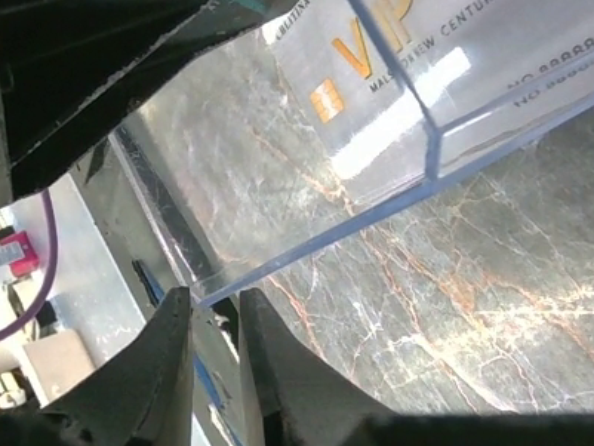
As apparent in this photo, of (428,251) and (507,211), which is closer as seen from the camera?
(507,211)

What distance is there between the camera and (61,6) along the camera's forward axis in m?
0.086

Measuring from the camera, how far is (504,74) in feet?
0.405

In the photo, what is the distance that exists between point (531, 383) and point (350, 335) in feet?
0.234

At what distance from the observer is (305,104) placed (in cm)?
16.5

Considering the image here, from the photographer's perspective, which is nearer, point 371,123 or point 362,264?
point 371,123

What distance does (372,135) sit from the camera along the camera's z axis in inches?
6.18

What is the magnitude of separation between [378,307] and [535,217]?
7.2cm

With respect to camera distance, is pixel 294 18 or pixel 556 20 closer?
pixel 556 20

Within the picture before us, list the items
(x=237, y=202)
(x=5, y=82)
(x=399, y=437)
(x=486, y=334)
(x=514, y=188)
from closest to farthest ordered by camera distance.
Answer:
(x=399, y=437), (x=5, y=82), (x=514, y=188), (x=486, y=334), (x=237, y=202)

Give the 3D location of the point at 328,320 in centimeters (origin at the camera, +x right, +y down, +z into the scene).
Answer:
(1.0, 3.5, 23.1)

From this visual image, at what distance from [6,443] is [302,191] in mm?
180

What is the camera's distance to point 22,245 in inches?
27.29

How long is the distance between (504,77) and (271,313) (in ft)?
0.203

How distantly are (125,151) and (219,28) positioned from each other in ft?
0.625

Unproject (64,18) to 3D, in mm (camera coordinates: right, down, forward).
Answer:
(-34, -30, 90)

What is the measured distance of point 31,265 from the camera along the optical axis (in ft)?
2.286

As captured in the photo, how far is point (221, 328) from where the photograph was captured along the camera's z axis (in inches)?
12.53

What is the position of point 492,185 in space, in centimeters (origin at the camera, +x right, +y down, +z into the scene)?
(4.2, -0.8, 14.6)

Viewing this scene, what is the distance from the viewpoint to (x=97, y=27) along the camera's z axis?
99mm

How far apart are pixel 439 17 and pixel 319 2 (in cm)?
3.3

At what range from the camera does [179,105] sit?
0.258m

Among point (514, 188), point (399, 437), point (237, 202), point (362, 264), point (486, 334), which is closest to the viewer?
point (399, 437)
